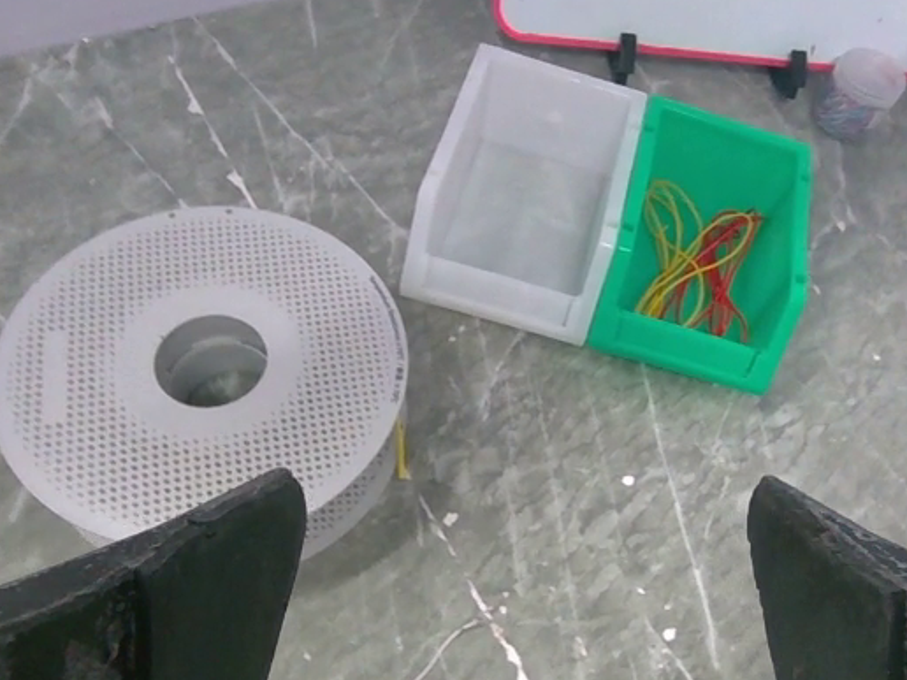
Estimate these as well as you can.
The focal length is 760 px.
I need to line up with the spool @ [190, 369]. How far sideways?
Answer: Left by 19.5 cm.
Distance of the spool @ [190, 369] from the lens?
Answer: 41.2 cm.
